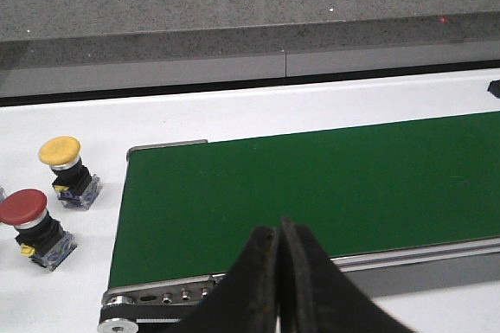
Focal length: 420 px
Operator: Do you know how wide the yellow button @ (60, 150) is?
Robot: Just about 36 mm.
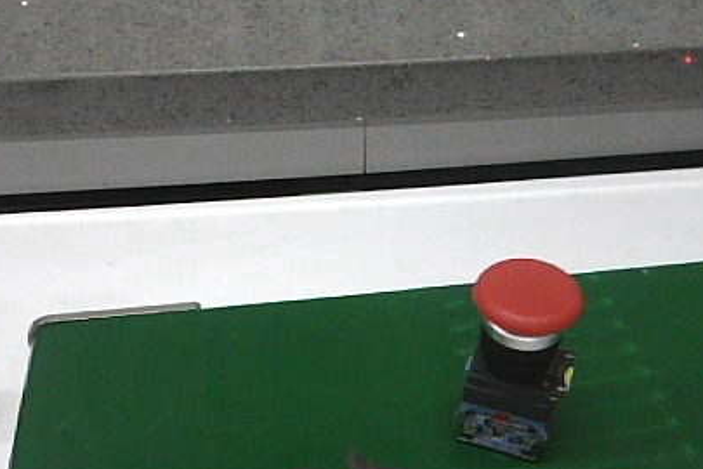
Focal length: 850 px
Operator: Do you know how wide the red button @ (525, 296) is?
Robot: Just about 38 mm.
